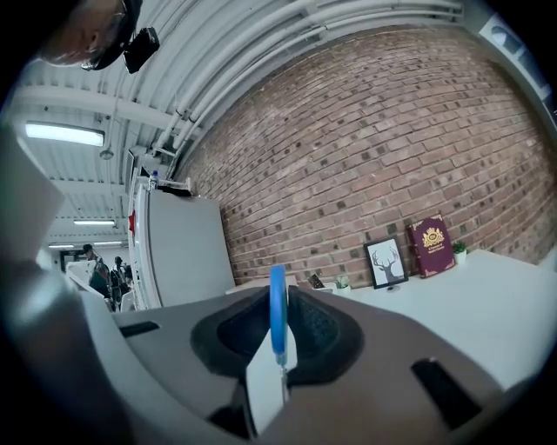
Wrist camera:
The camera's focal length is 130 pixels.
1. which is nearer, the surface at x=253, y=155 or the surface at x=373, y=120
the surface at x=373, y=120
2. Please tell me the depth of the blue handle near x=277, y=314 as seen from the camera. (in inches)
~3.3 inches
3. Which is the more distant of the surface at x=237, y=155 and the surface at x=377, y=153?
the surface at x=237, y=155
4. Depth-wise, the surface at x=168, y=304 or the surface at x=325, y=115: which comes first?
the surface at x=168, y=304
